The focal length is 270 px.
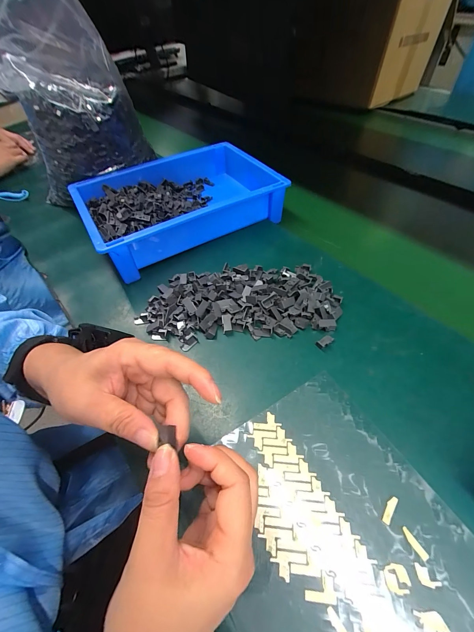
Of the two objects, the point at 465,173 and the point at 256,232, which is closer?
the point at 256,232

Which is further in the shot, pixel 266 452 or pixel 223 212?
pixel 223 212

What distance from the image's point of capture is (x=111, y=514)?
0.932 feet

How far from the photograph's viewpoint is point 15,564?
17.2cm

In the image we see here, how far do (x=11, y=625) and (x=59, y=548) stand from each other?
1.87 inches

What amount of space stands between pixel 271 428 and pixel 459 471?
162 mm

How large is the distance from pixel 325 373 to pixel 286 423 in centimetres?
7.0

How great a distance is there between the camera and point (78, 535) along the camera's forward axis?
0.843 ft

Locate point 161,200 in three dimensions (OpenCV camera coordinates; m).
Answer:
(-0.128, -0.198, 0.467)

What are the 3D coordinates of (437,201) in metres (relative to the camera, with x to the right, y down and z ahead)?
(0.386, -0.221, 0.527)

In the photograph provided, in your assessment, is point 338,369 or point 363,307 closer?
point 338,369

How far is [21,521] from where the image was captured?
7.93 inches

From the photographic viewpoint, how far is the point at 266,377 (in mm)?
297

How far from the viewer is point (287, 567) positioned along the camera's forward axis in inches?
8.10

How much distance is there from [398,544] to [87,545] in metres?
0.279

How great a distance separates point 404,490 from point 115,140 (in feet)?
1.927

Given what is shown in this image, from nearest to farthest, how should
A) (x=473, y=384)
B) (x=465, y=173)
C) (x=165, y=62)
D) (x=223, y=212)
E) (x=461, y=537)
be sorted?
(x=461, y=537)
(x=473, y=384)
(x=223, y=212)
(x=465, y=173)
(x=165, y=62)

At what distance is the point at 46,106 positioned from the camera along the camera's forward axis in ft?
1.265

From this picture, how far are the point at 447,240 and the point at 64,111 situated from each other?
67.9cm

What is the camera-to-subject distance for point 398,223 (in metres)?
0.576

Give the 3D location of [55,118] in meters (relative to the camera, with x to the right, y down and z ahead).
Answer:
(-0.264, -0.286, 0.397)

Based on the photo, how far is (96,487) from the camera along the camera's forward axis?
0.309 m

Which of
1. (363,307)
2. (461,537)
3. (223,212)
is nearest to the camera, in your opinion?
(461,537)
